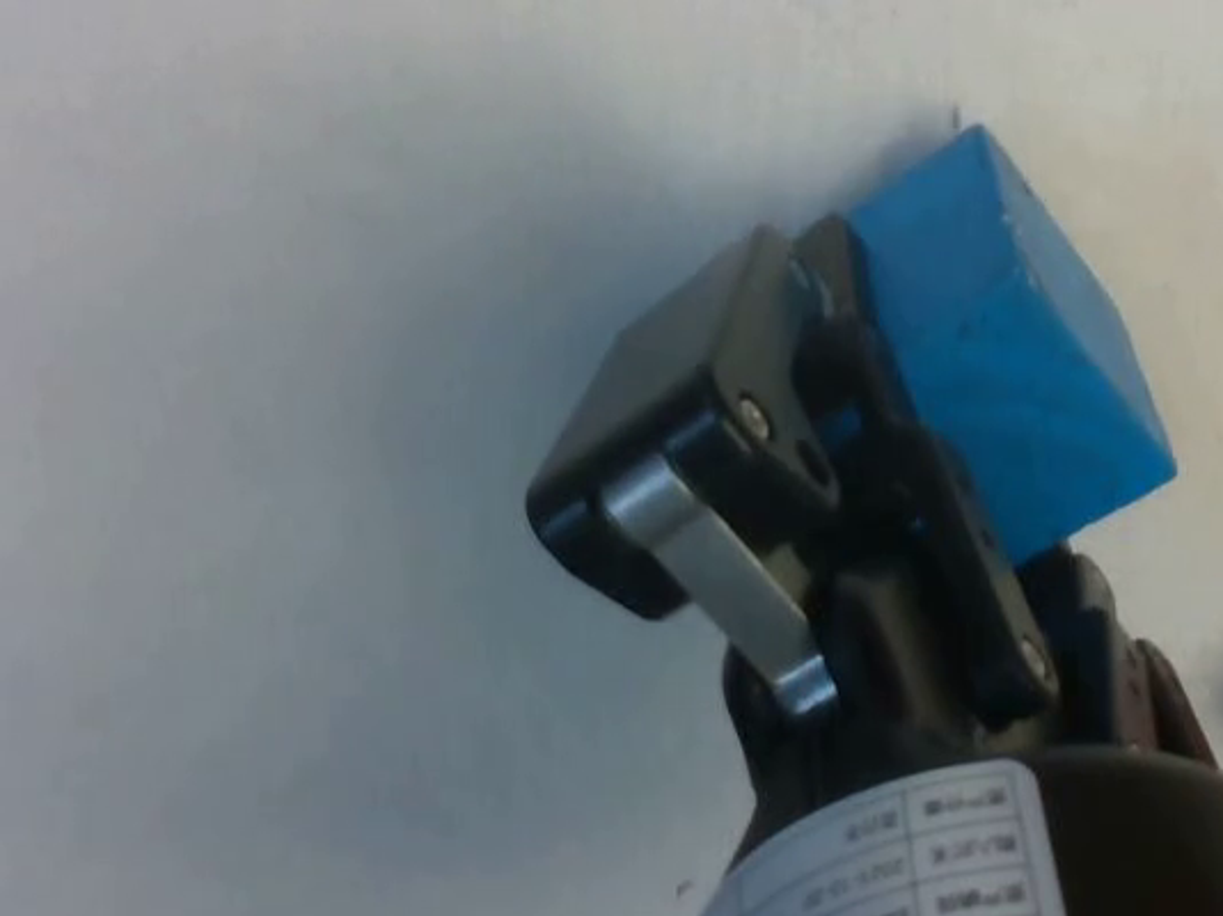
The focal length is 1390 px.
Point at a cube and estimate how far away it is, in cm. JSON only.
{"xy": [1011, 367], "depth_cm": 22.4}
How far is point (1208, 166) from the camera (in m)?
0.26
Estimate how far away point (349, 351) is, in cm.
29.8
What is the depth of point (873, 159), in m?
0.27
